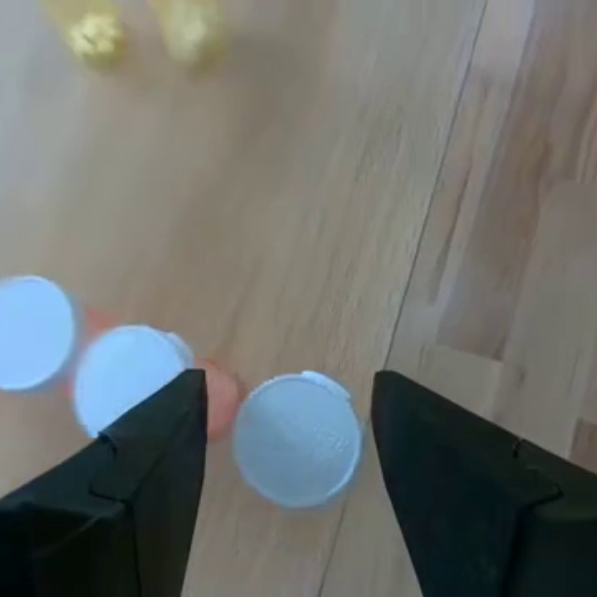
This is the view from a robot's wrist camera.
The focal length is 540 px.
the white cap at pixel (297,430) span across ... 2.6 cm
